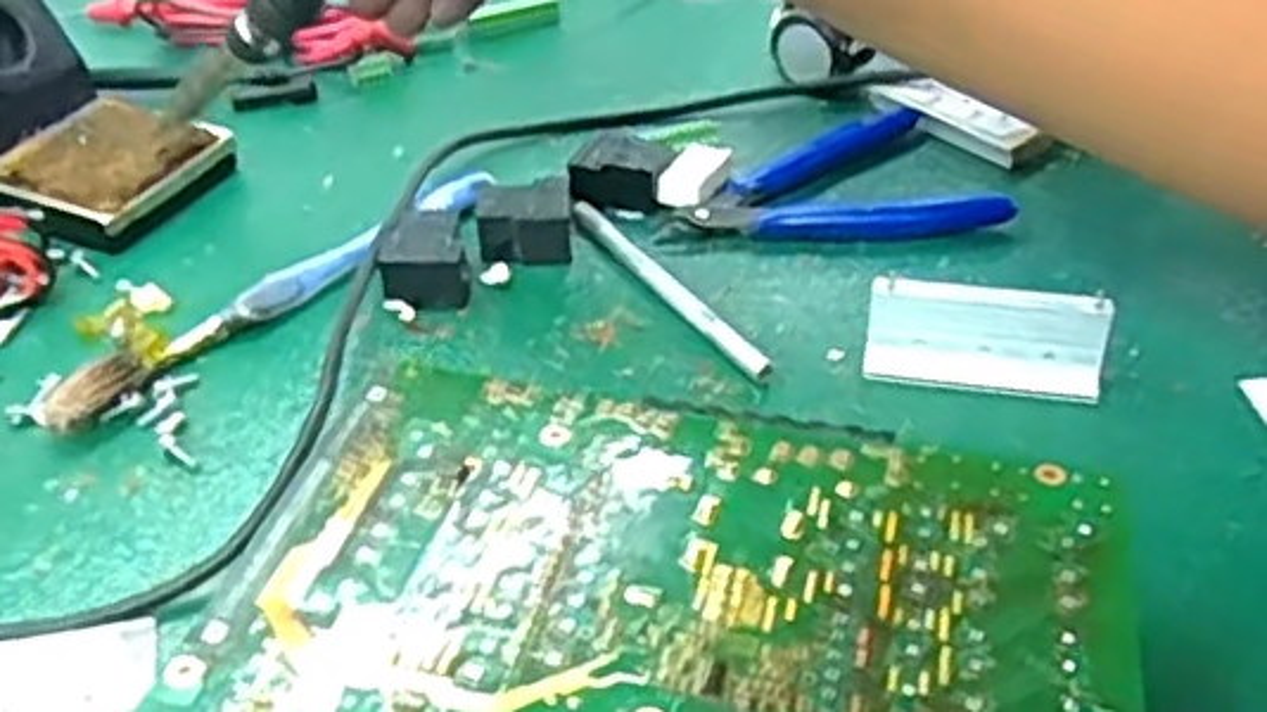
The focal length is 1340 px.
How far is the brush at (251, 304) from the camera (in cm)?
44.6
